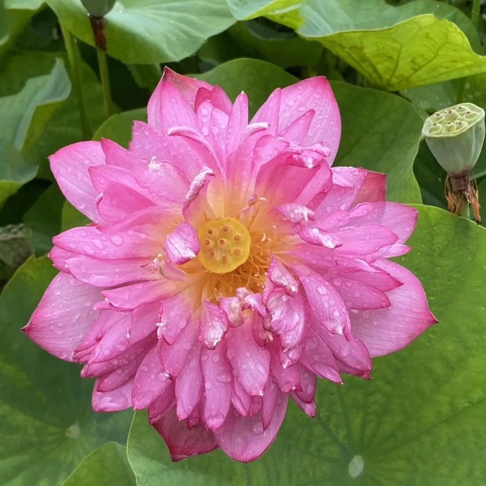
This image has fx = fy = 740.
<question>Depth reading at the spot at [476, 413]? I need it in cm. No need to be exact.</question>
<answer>around 39 cm</answer>
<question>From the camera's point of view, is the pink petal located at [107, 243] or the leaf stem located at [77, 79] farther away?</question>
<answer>the leaf stem</answer>
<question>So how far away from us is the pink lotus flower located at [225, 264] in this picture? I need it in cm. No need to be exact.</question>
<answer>around 37 cm</answer>
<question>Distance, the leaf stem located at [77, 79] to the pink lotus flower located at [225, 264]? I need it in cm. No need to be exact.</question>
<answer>around 21 cm</answer>
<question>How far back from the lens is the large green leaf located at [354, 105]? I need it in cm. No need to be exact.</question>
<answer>around 47 cm</answer>
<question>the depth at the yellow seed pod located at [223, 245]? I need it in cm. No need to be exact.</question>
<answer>around 37 cm</answer>
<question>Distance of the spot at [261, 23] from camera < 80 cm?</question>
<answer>yes</answer>
